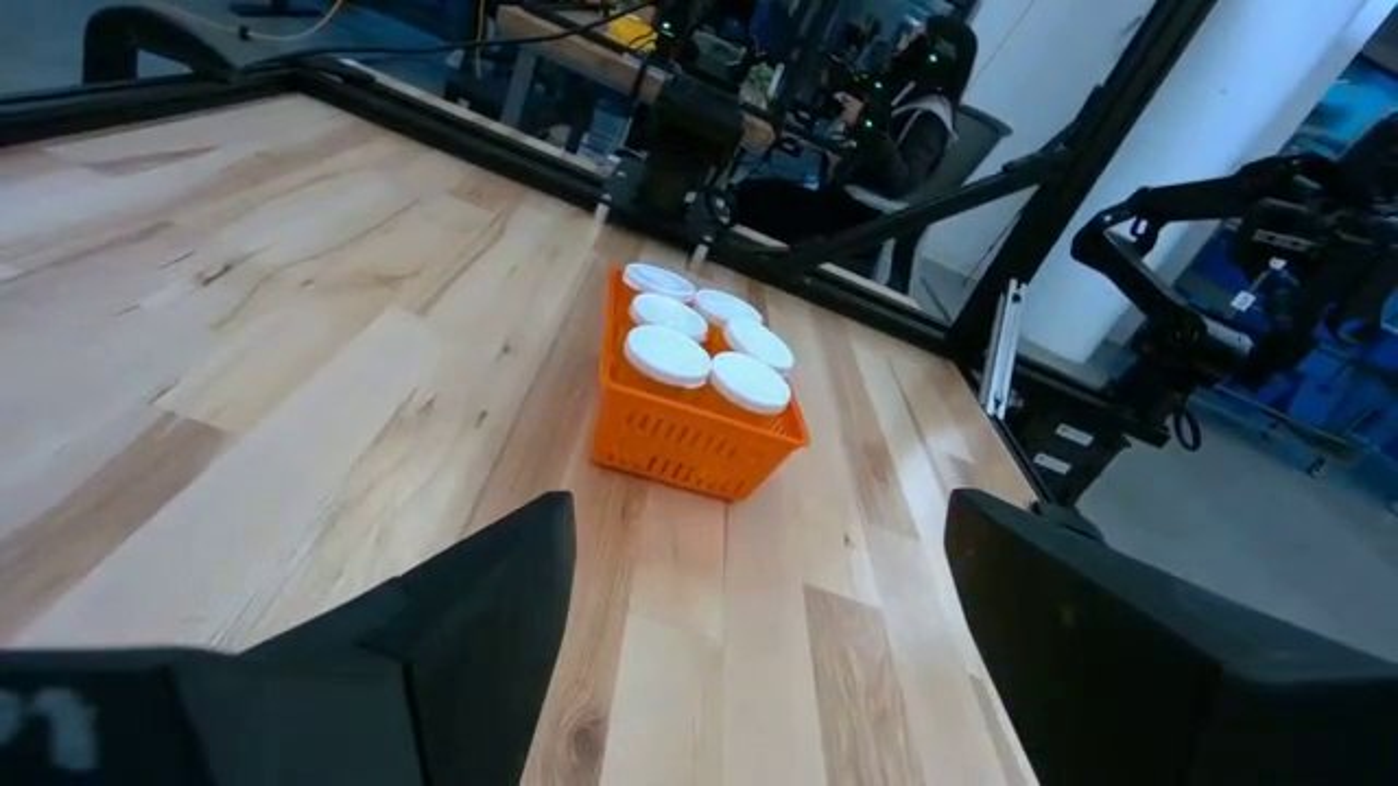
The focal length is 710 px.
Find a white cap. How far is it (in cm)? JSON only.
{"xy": [745, 380], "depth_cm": 36.8}
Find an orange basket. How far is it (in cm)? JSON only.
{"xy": [671, 439], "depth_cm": 35.7}
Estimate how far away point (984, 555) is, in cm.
9.4
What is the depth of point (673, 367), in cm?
35.0
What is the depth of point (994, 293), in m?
0.767
